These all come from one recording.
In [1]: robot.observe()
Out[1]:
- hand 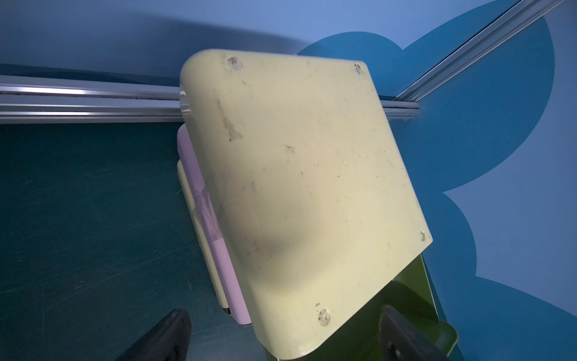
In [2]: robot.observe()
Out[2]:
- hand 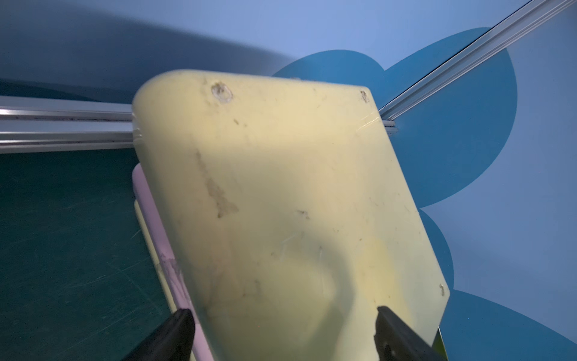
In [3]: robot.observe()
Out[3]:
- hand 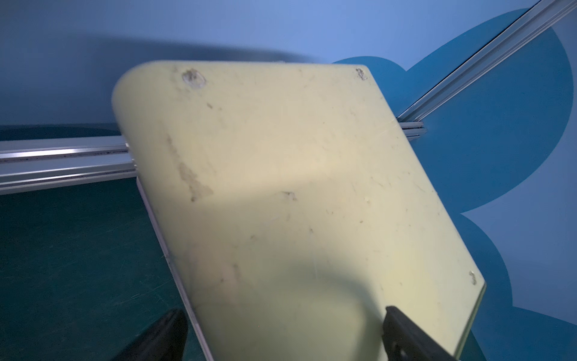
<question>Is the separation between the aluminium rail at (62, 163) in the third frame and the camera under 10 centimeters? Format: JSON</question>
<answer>{"estimate": false}</answer>
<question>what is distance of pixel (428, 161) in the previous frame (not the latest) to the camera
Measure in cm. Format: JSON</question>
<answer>{"estimate_cm": 54.8}</answer>
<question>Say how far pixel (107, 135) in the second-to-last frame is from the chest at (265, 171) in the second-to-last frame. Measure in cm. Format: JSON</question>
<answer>{"estimate_cm": 20.1}</answer>
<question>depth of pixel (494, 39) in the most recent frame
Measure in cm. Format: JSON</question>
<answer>{"estimate_cm": 39.3}</answer>
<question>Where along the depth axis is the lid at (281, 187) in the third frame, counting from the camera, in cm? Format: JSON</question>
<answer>{"estimate_cm": 9.7}</answer>
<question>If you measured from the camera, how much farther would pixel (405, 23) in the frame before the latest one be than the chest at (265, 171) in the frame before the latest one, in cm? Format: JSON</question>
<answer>{"estimate_cm": 20.3}</answer>
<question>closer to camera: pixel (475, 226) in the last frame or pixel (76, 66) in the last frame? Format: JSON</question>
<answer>{"estimate": "pixel (76, 66) in the last frame"}</answer>
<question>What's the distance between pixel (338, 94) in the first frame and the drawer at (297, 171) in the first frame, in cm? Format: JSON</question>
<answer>{"estimate_cm": 8.6}</answer>
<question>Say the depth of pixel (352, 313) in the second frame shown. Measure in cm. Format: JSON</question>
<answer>{"estimate_cm": 10.0}</answer>
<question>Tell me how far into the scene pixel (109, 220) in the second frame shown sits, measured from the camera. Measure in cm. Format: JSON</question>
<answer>{"estimate_cm": 24.7}</answer>
